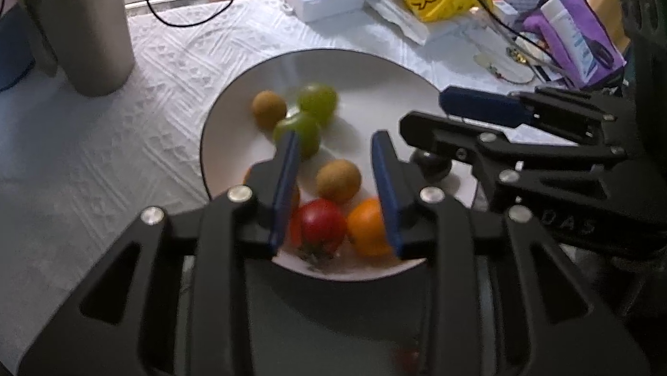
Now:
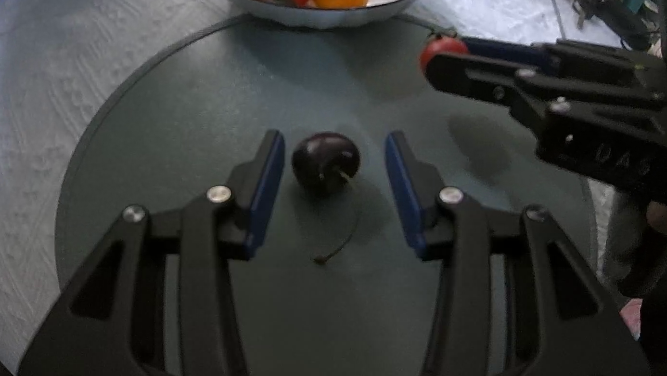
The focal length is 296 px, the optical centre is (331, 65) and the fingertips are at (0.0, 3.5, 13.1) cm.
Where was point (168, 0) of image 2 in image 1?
[160, 192]
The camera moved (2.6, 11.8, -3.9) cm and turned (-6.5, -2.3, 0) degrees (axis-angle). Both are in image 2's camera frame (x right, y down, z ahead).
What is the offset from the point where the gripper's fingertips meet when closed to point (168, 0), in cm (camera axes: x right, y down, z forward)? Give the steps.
In image 1: (160, 192)
Lens distortion: too large to triangulate
Depth ≈ 20.8 cm
Right of the camera ≈ -13.1 cm
Down from the camera ≈ -5.3 cm
Offset = (right, down, depth) − fingertips = (-13.1, -5.3, 20.8) − (0.0, 3.5, 13.1) = (-13.1, -8.8, 7.7) cm
Between the fingers? no
